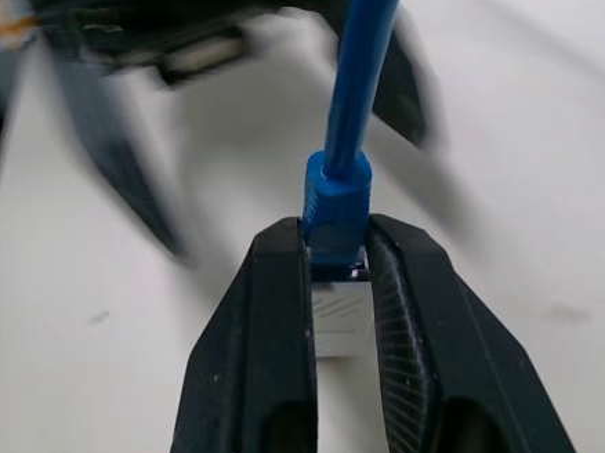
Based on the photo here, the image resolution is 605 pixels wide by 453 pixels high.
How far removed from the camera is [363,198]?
3.51 inches

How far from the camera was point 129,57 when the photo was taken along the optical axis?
0.151 m

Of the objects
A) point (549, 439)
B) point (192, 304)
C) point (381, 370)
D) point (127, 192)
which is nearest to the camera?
point (549, 439)

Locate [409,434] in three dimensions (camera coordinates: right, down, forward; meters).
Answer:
(0.013, 0.026, 0.070)

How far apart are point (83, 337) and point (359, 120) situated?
123 mm

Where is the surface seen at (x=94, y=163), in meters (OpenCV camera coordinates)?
(-0.049, -0.015, 0.126)

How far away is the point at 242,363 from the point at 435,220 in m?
0.131

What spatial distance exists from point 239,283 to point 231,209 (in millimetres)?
117

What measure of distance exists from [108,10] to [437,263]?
0.375ft

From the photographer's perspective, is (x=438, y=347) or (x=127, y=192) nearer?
(x=438, y=347)

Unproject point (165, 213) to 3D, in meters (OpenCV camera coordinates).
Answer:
(-0.033, -0.003, 0.129)

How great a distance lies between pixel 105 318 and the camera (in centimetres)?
16.8

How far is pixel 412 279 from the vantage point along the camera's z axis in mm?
75

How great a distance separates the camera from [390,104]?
15.5cm

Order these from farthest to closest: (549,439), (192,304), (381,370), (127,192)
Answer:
(192,304) > (127,192) > (381,370) > (549,439)

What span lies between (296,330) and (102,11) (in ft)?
0.374

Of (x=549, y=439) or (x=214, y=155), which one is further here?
(x=214, y=155)

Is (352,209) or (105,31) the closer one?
(352,209)

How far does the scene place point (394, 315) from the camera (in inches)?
3.01

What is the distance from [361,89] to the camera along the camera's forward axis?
0.242 ft

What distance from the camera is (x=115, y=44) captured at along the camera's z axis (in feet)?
0.471

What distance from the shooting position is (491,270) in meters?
0.171

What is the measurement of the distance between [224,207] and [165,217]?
0.208 feet
